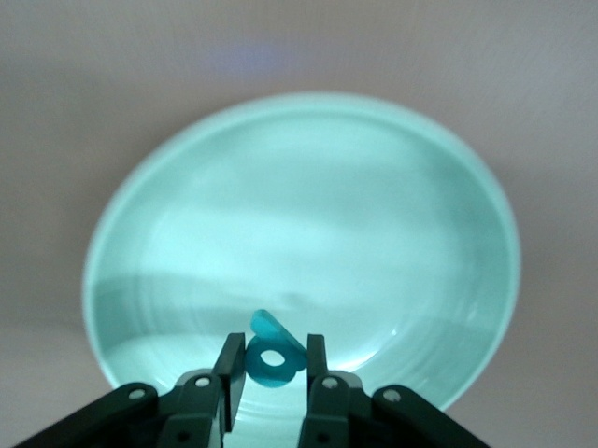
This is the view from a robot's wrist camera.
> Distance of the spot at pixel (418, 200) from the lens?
16.9 centimeters.
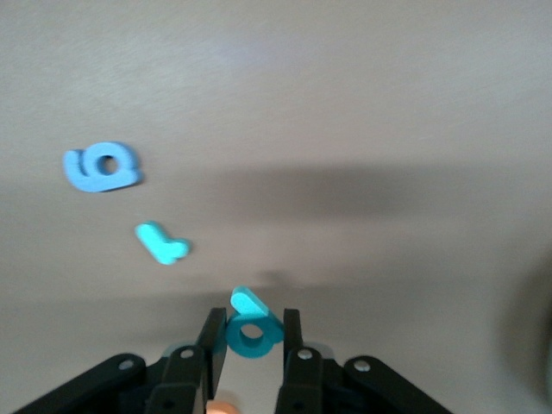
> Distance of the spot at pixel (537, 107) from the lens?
17.9 centimeters.
